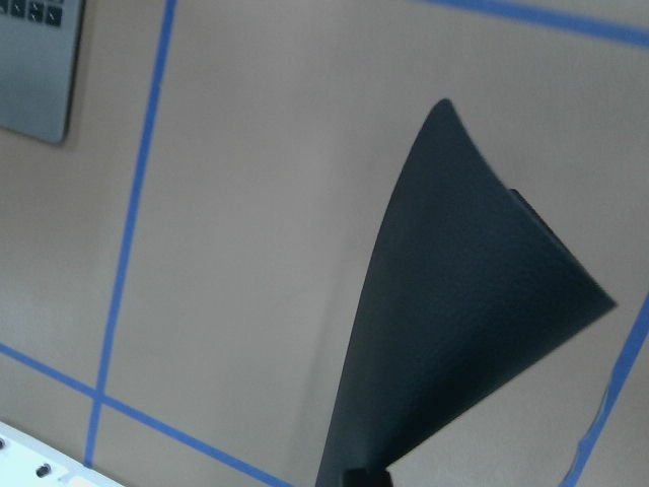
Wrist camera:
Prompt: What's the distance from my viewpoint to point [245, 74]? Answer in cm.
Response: 36.2 centimetres

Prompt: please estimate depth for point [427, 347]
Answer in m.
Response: 0.131 metres

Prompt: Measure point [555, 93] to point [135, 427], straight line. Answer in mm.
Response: 454 millimetres

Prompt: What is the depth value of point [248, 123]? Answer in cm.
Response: 36.8 centimetres

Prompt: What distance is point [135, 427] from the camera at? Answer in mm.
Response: 447 millimetres

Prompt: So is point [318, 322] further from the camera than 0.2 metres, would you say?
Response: yes

